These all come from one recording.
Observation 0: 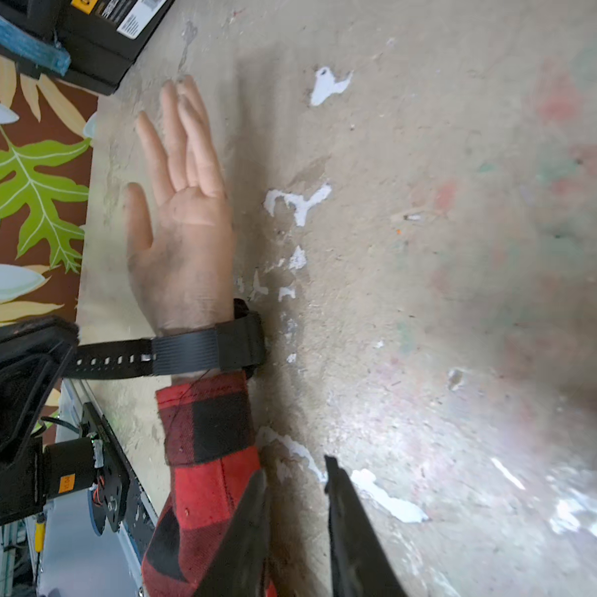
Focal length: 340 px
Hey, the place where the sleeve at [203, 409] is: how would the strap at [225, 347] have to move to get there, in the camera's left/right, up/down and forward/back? Left by 1.1 centimeters, down by 3.2 centimeters, back by 0.9 centimeters
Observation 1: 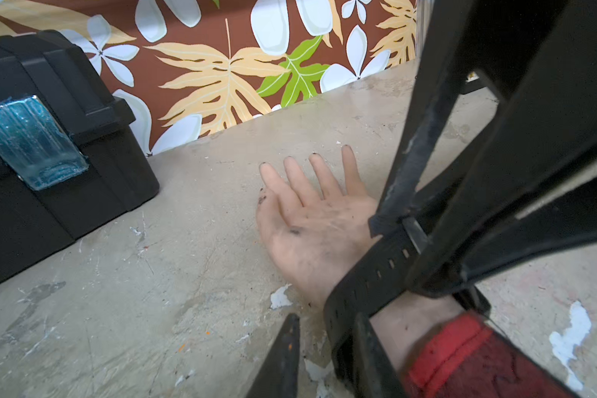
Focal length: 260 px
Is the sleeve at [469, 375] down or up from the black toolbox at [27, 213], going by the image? Down
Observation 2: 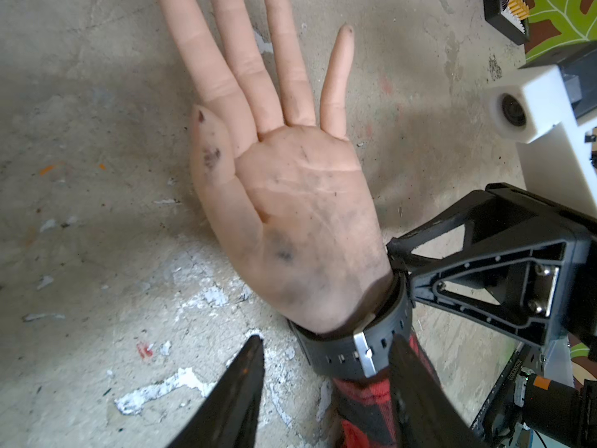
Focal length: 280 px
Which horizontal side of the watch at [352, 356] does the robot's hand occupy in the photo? Left
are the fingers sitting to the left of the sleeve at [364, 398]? Yes
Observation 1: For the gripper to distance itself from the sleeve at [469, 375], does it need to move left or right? Left
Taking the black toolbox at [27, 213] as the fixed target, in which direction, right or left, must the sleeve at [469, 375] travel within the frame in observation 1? Left
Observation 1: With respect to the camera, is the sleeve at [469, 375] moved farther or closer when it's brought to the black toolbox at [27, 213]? Farther
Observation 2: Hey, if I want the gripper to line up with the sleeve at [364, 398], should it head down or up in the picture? Down
